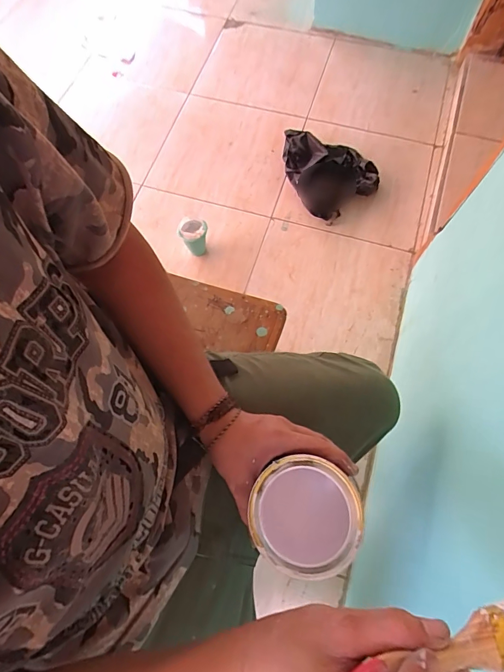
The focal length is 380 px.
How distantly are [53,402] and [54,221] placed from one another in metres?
0.120

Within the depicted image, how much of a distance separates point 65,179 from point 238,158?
1.091 m

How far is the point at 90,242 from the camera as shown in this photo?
29.6cm

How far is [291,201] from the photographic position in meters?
1.115

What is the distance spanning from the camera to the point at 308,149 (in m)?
1.089

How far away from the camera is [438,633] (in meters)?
0.223

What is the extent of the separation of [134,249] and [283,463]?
0.784 ft

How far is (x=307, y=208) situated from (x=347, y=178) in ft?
0.481

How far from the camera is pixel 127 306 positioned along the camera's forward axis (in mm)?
352

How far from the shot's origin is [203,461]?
0.399 meters

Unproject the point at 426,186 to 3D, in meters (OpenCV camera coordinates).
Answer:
(0.549, -0.472, 1.210)

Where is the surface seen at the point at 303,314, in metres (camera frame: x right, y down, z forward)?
(0.133, -0.055, 0.996)

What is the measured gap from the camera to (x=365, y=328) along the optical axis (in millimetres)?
984

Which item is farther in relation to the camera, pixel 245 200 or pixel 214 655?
pixel 245 200

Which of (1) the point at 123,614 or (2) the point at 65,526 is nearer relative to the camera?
(2) the point at 65,526

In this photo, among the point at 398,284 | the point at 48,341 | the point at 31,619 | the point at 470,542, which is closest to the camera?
the point at 48,341

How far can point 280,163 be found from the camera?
1.136 metres

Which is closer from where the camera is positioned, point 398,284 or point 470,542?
point 470,542

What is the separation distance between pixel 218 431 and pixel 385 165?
4.027ft

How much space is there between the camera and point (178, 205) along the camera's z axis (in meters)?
1.138

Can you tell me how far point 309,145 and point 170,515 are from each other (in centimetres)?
104.7

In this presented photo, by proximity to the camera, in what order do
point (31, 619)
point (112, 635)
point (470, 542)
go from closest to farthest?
point (31, 619), point (112, 635), point (470, 542)

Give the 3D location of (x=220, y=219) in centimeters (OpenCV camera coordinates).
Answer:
(-9.4, -34.4, 113.1)
